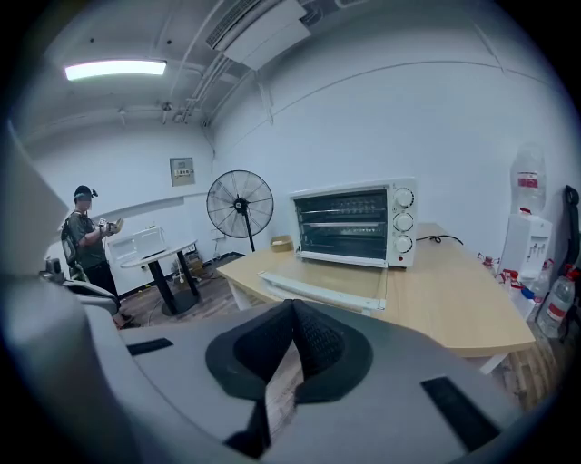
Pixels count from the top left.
What is the distance between the point at [191, 172] and the point at [285, 171], measured point to point in meters? Just the number.
2.03
So how far is the point at [239, 259] from the point at [366, 291] in meters? Just the number.
0.58
What's the distance from my viewpoint to the point at [285, 171] in meters? Just the number.
1.52
